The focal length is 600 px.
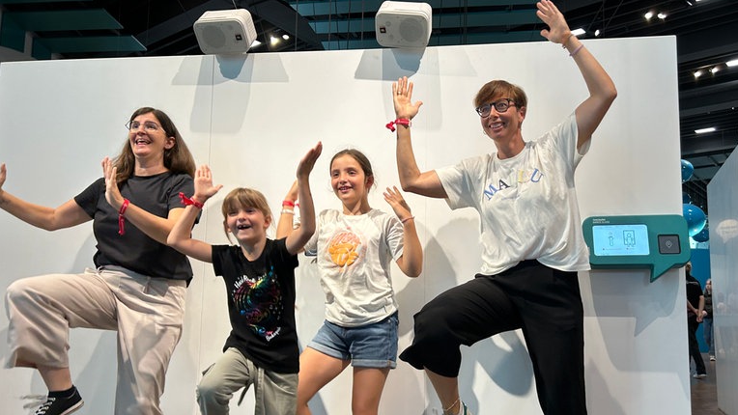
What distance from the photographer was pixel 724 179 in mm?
5042

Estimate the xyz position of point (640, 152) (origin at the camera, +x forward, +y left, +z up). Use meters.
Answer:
(3.08, -1.39, 0.28)

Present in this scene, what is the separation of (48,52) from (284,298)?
7708mm

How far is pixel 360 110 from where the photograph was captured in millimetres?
3334

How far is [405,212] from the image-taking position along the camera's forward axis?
2.69 m

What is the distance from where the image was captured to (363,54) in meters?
3.38

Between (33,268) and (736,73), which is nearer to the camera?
(33,268)

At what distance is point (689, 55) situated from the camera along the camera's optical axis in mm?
9156

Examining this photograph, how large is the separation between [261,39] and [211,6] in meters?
1.92

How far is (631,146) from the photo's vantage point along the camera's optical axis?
10.1ft

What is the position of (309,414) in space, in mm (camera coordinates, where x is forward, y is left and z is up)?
(2709, 267, -932)

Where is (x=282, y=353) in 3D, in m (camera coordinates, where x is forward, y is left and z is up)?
(2.33, 0.33, -0.57)

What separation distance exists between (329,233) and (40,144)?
1.97 metres

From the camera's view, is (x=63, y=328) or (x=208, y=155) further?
(x=208, y=155)

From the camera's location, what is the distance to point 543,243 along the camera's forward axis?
94.7 inches

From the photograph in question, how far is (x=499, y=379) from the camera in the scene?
118 inches

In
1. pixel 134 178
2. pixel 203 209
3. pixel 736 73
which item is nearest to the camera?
pixel 134 178

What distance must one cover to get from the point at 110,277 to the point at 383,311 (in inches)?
47.2

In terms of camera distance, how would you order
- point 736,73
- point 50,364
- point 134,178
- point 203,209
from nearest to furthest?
point 50,364, point 134,178, point 203,209, point 736,73

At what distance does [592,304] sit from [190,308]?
82.8 inches

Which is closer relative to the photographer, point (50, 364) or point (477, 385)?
point (50, 364)

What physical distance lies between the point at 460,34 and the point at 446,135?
5.93 meters

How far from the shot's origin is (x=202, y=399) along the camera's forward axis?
2.26m
